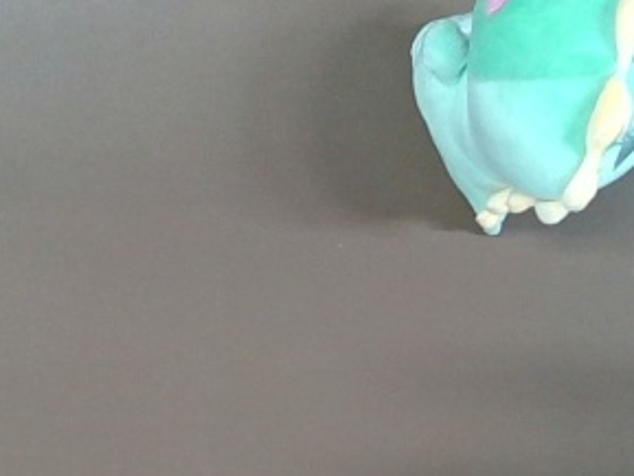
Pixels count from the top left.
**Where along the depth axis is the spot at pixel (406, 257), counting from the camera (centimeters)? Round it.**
58 centimeters

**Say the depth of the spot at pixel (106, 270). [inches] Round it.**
22 inches

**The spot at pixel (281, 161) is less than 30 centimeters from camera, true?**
no

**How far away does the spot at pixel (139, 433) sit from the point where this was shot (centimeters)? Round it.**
58 centimeters

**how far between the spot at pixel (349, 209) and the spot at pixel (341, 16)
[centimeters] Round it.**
12 centimeters

